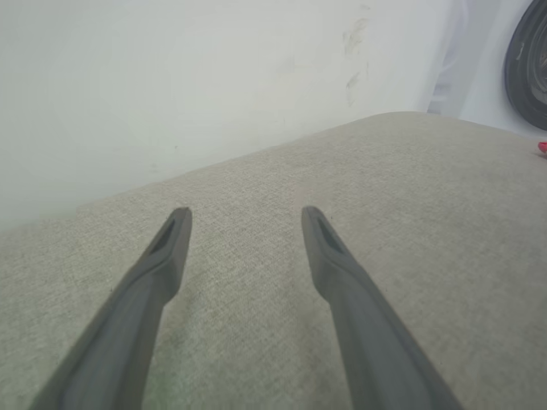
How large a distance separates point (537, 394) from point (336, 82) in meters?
0.596

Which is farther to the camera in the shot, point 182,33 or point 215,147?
point 215,147

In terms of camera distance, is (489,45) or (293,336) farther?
(489,45)

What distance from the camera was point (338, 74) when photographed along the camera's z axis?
1.944 ft

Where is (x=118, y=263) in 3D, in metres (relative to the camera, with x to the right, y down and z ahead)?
(-0.087, 0.033, 0.152)

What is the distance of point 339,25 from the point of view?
0.534m

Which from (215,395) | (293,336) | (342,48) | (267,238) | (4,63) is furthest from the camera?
(342,48)

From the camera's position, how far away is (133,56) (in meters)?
0.323

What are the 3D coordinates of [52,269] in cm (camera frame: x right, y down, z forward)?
(-12.4, 3.6, 14.8)

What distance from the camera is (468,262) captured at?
0.163m

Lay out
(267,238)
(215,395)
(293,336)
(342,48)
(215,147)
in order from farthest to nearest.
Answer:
(342,48) > (215,147) > (267,238) > (293,336) > (215,395)

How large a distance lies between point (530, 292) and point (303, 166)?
18.0 cm

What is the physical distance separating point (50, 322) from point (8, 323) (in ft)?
0.069

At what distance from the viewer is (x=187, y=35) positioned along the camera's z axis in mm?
356

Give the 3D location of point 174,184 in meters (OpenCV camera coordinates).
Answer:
(-0.086, -0.018, 0.238)

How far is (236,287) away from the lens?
0.464ft

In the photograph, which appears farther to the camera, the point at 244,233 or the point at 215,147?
the point at 215,147

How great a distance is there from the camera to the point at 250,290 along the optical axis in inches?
5.51

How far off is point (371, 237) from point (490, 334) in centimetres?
7.2

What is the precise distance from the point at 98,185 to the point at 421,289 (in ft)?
1.245

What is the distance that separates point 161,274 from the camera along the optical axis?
0.233 feet

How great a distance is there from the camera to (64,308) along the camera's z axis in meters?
0.126

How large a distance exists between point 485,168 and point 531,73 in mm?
697
